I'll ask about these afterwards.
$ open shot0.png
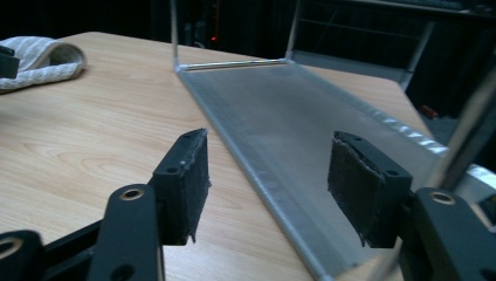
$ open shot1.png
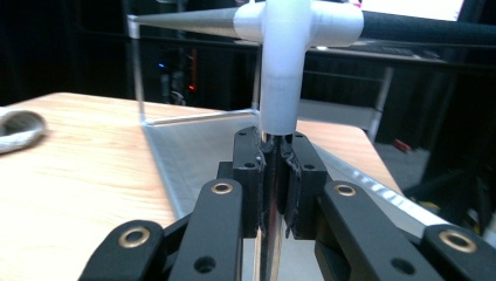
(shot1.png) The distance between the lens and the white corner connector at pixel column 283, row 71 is 78 mm.
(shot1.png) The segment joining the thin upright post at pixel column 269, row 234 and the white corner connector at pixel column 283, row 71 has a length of 59 mm.
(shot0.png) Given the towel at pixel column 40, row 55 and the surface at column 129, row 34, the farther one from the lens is the surface at column 129, row 34.
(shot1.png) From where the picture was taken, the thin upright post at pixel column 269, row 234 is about 95 mm away.
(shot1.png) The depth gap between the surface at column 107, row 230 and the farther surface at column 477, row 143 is 799 mm.
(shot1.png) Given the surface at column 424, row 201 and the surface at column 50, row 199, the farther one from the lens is the surface at column 424, row 201.
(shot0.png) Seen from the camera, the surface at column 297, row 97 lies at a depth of 443 mm.
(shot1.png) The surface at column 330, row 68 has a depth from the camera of 1827 mm.
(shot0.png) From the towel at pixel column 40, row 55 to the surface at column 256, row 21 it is 1430 mm.
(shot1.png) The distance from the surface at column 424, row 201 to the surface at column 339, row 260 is 1461 mm.
